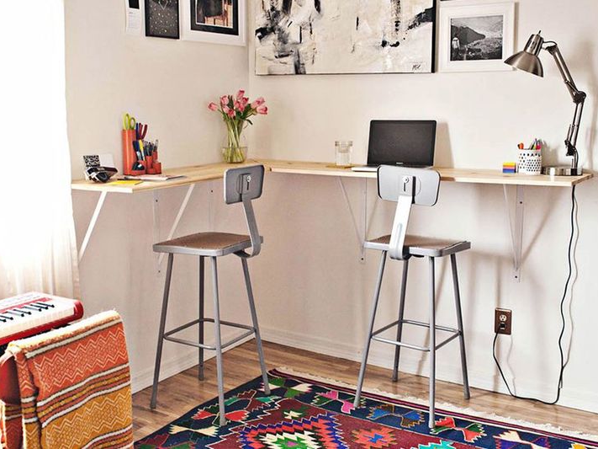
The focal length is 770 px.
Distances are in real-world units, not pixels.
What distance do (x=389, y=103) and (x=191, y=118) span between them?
0.96m

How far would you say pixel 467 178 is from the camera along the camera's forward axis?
3.12 m

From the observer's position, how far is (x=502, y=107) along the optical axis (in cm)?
338

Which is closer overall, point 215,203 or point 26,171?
point 26,171

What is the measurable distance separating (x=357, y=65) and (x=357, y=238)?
2.80 feet

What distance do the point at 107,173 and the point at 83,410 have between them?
3.66 ft

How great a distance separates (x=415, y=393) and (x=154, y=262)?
1358mm

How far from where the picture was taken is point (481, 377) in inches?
142

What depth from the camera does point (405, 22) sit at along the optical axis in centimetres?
355

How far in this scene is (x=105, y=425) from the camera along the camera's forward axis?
7.63ft

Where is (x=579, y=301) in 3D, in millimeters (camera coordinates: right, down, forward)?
(1208, 329, 3316)

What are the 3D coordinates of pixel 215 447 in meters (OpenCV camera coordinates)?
(-0.32, 0.87, 3.01)

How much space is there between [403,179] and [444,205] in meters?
0.58

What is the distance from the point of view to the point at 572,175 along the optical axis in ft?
10.2

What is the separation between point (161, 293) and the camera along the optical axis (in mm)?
3693

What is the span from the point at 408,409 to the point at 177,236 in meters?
1.36

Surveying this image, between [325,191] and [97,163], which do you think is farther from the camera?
[325,191]

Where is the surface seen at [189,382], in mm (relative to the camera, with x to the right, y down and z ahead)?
(-522, 751, 3687)

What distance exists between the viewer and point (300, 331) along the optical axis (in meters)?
4.14

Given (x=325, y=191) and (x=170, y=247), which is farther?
(x=325, y=191)

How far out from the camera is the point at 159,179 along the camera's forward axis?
316 cm
